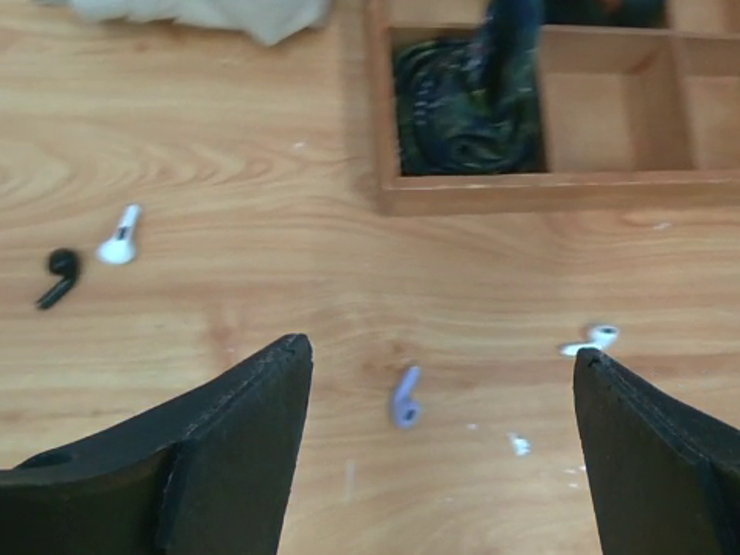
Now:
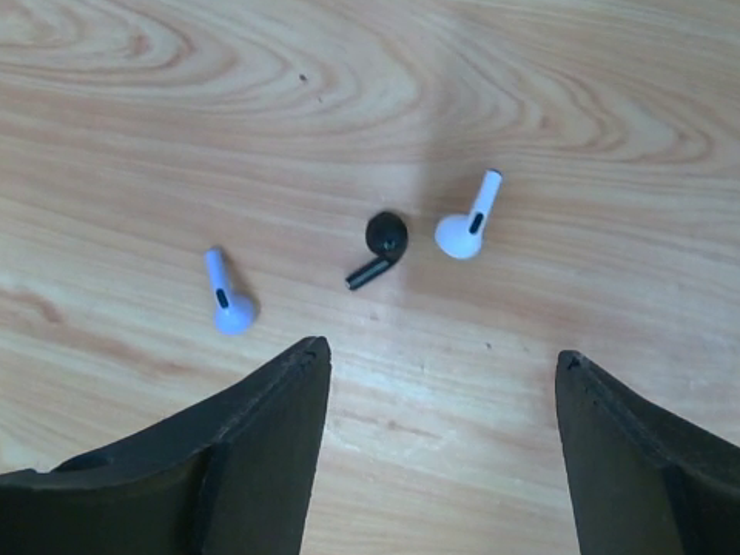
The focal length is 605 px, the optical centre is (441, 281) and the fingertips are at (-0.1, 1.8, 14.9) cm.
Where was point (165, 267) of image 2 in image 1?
out of view
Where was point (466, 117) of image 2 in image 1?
[108, 180]
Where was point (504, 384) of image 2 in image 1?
[178, 351]
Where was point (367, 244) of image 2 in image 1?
[45, 270]
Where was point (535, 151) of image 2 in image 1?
[160, 190]
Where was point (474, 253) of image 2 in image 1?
[130, 257]
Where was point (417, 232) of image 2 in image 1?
[85, 259]
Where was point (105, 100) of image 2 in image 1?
out of view
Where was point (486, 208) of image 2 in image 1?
[130, 224]
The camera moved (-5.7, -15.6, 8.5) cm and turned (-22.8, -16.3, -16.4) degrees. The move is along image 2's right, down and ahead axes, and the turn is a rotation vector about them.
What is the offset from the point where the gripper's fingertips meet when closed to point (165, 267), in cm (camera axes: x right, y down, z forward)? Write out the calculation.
Same point in image 1: out of view, so can't triangulate
Depth by eye ≈ 23.6 cm
Right of the camera = (x − centre x) × depth ÷ focal length = (165 − 441) × 23.6 ÷ 605 = -10.8 cm
Down from the camera = (y − centre y) × depth ÷ focal length = (267 − 281) × 23.6 ÷ 605 = -0.5 cm
From the fingertips = (right, down, depth) − fingertips = (-10.8, -0.5, 23.6) − (-0.1, 1.8, 14.9) = (-10.7, -2.3, 8.7) cm
Between the fingers? no
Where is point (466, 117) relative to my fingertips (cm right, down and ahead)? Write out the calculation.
Same point in image 1: (108, 180)
Lens distortion: small
Without the rotation = (108, 180) rotated by (22.8, 16.3, 16.4) degrees = (346, -150)
Shift in y = -150 − 117 = -267 px
Pixels from centre = -150 − 281 = -431 px
Depth = (focal length × move down − pixels from centre × move ahead) ÷ shift = (605 × (-15.6) − (-431) × 8.5) ÷ (-267) = (-9438 − (-3663.5)) ÷ (-267) = -5774.5 ÷ (-267) = 21.6 cm
Right of the camera = (x − centre x) × depth ÷ focal length = (466 − 441) × 21.6 ÷ 605 = 0.9 cm
Down from the camera = (y − centre y) × depth ÷ focal length = (117 − 281) × 21.6 ÷ 605 = -5.9 cm
From the fingertips = (right, down, depth) − fingertips = (0.9, -5.9, 21.6) − (-0.1, 1.8, 14.9) = (1.0, -7.7, 6.7) cm
Between the fingers? no
